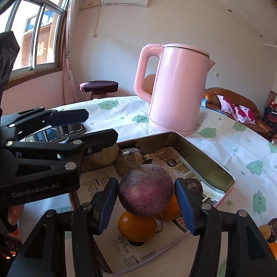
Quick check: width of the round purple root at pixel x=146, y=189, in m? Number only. 0.044
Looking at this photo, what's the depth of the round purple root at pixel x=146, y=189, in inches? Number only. 3.6
